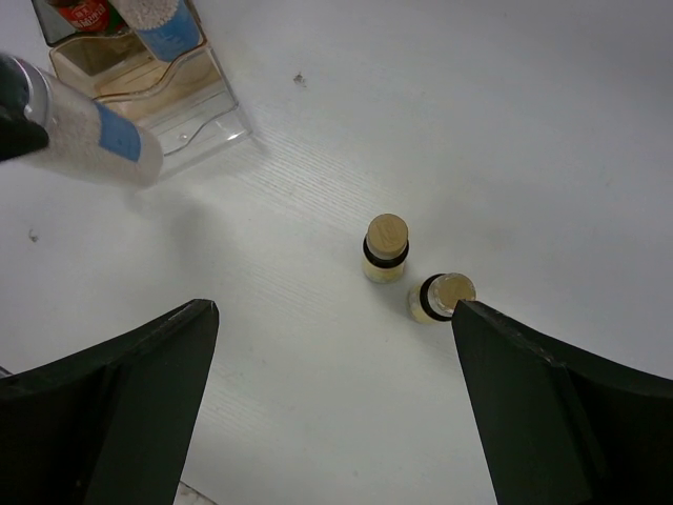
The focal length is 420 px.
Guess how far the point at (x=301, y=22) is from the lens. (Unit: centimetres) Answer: Estimated at 48.2 cm.
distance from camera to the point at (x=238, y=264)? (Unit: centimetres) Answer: The point at (x=238, y=264) sits about 44.2 cm away.
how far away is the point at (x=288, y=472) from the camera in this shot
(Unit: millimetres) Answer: Close to 402 mm.
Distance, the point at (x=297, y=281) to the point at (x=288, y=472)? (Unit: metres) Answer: Straight line: 0.188 m.
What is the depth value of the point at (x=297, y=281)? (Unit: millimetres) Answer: It's roughly 433 mm from the lens.
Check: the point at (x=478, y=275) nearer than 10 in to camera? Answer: no
